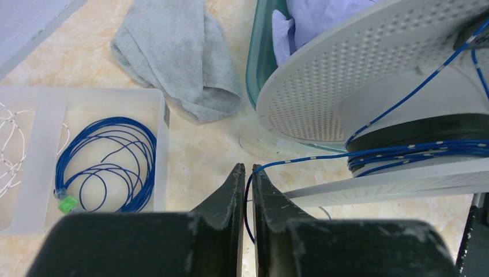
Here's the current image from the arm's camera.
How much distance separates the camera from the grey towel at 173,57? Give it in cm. 35 cm
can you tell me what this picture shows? a black gripper is by a blue strand running from a big pale spool, with a grey cloth and a clear divided box holding coils on a light table.
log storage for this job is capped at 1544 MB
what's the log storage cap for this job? 1544 MB
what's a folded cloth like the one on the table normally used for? it's normally used for wiping or drying things.
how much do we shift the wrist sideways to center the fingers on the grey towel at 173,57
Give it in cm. left: 11 cm
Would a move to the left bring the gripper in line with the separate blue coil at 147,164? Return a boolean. true
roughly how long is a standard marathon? about 42 km
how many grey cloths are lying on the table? just one
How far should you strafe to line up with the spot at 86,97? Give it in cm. left: 22 cm
